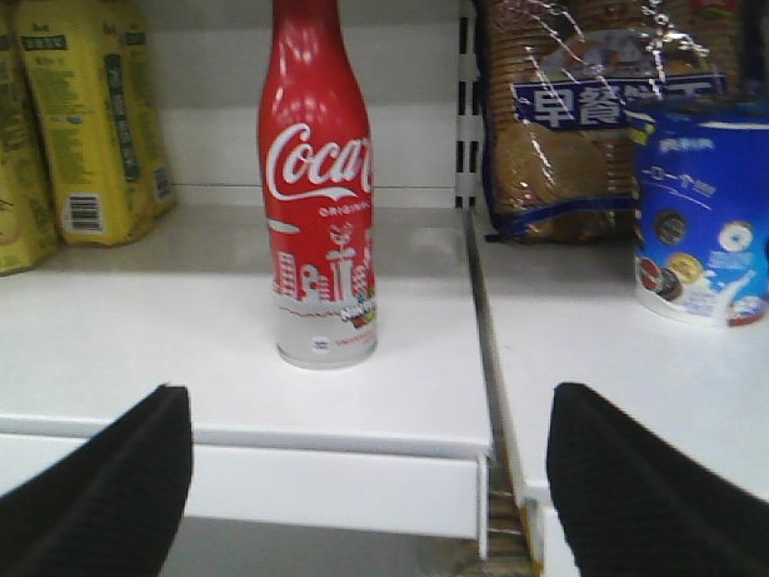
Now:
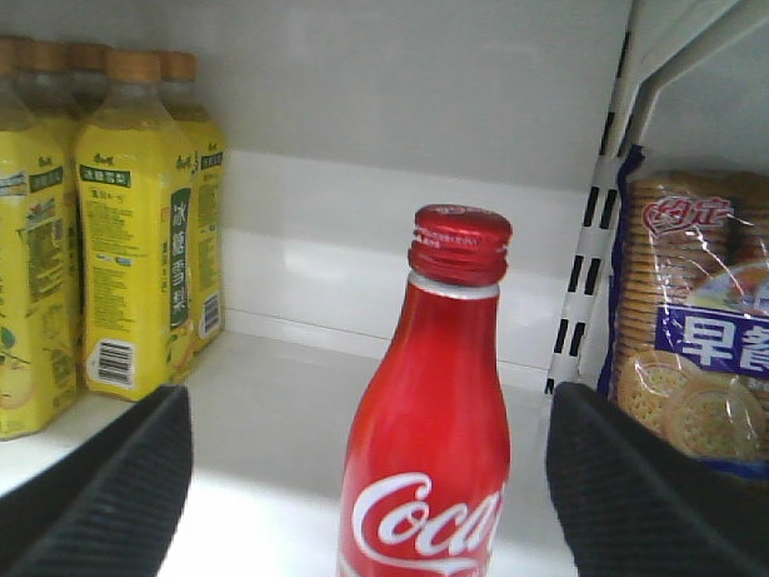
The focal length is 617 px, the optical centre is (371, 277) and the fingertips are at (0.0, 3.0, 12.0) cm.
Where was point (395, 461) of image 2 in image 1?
[284, 120]
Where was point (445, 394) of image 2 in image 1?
[308, 66]
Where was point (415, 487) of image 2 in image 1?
[299, 133]
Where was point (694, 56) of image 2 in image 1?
out of view
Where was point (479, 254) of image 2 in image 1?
out of view
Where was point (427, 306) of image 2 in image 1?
[283, 5]
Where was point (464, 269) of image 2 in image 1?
out of view
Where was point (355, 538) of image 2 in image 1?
[271, 193]
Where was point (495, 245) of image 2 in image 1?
out of view
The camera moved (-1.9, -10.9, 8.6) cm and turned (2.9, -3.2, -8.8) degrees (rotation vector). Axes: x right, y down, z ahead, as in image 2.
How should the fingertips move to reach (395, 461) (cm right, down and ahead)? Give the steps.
Match in image 1: (284, 120)
Lens distortion: small
Corrected for the turn = (284, 120) rotated by (-2.9, 3.2, 8.8) degrees = (342, 145)
Shift in y = 145 − 461 = -316 px
Pixels from centre = 145 − 277 = -132 px
Depth = (focal length × move down − pixels from centre × move ahead) / shift = (617 × (-10.9) − (-132) × 8.6) / (-316) = (-6725.3 − (-1135.2)) / (-316) = -5590.1 / (-316) = 17.7 cm
Right of the camera = (x − centre x) × depth / focal length = (395 − 371) × 17.7 / 617 = 0.7 cm
Down from the camera = (y − centre y) × depth / focal length = (461 − 277) × 17.7 / 617 = 5.3 cm
From the fingertips = (right, down, depth) − fingertips = (0.7, 5.3, 17.7) − (0.0, 3.0, 12.0) = (0.7, 2.3, 5.7) cm
Would closing now pinch that exact spot? no
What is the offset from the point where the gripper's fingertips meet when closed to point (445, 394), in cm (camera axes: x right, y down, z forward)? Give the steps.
Match in image 1: (308, 66)
Lens distortion: small
Corrected for the turn = (308, 66) rotated by (-2.9, 3.2, 8.8) degrees = (373, 96)
Shift in y = 96 − 394 = -298 px
Pixels from centre = 96 − 277 = -181 px
Depth = (focal length × move down − pixels from centre × move ahead) / shift = (617 × (-10.9) − (-181) × 8.6) / (-298) = (-6725.3 − (-1556.6)) / (-298) = -5168.7 / (-298) = 17.3 cm
Right of the camera = (x − centre x) × depth / focal length = (445 − 371) × 17.3 / 617 = 2.1 cm
Down from the camera = (y − centre y) × depth / focal length = (394 − 277) × 17.3 / 617 = 3.3 cm
From the fingertips = (right, down, depth) − fingertips = (2.1, 3.3, 17.3) − (0.0, 3.0, 12.0) = (2.1, 0.3, 5.3) cm
Would closing now pinch that exact spot? no
